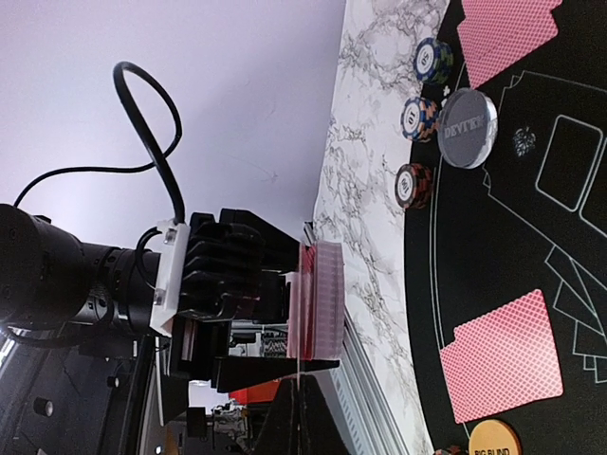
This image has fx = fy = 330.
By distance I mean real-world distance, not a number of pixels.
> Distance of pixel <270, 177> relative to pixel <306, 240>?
about 157mm
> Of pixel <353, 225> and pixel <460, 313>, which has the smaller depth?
pixel <460, 313>
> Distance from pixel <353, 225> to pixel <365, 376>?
about 207mm
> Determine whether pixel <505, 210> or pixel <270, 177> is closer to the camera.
pixel <505, 210>
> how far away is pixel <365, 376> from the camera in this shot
about 375mm
